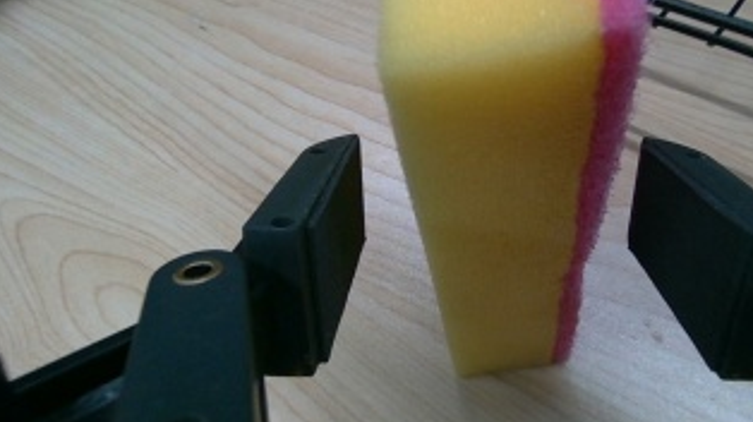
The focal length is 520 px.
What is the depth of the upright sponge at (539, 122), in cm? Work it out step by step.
Real span ≈ 2.8 cm
Edge pixels: (392, 122), (624, 122)
Apparent span = 624 − 392 = 232 px
Distance from the camera = focal length × real span / apparent span = 520 × 2.8 / 232 = 6.3 cm
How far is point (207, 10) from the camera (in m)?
0.26
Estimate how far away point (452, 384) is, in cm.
13.8
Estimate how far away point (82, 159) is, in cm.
20.3
